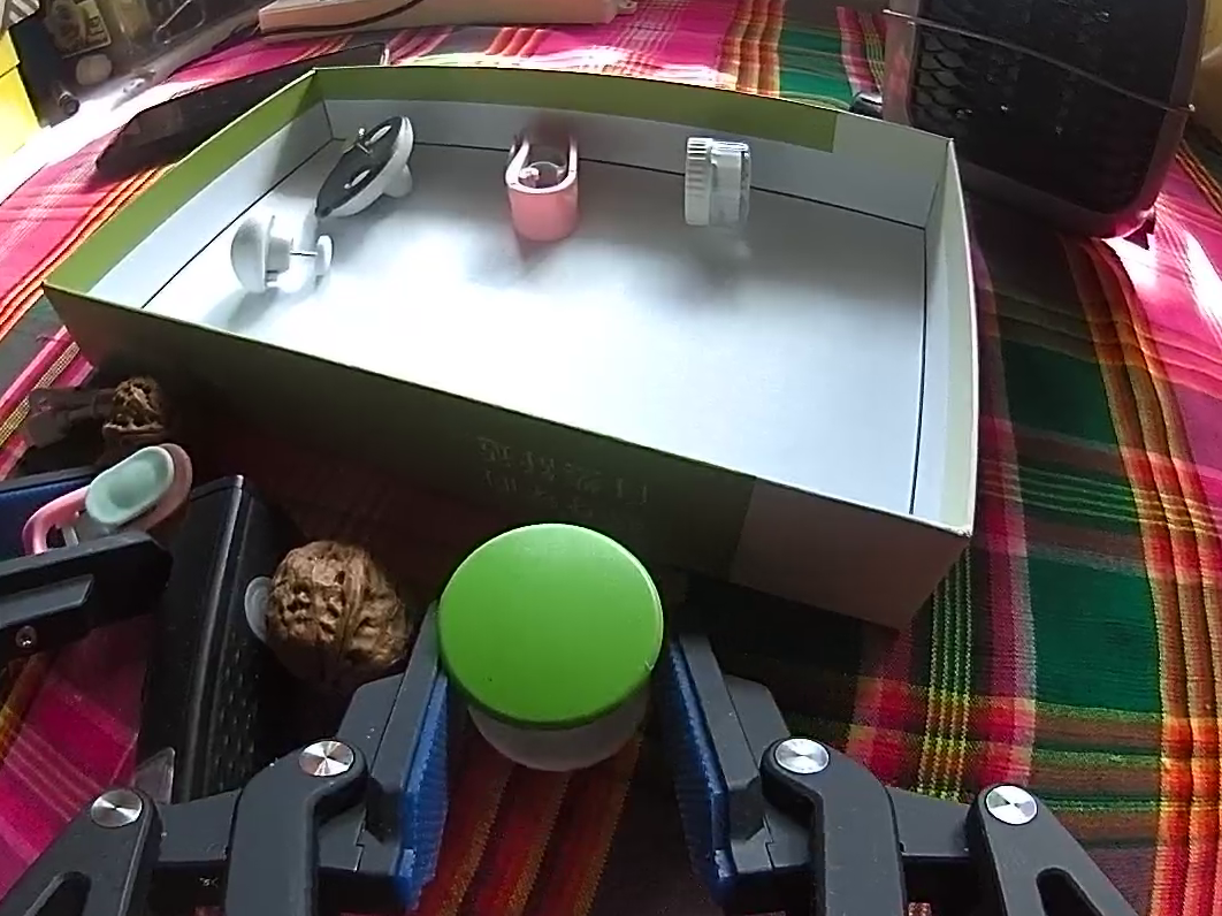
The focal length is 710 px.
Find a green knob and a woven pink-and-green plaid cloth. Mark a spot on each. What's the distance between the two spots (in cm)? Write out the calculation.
Green knob: pixel (549, 616), depth ≈ 10.1 cm
Woven pink-and-green plaid cloth: pixel (1106, 651), depth ≈ 11.3 cm
Offset in the image plane ≈ 12.0 cm
Depth offset = 11.3 − 10.1 = 1.2 cm
Total distance = √(offset in the image plane² + depth offset²) = √(12.0² + 1.2²) = 12.1 cm
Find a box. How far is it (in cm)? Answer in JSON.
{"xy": [761, 407], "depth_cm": 16.2}
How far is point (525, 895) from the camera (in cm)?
10.1
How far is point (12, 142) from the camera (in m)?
0.377
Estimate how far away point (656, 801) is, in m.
0.110
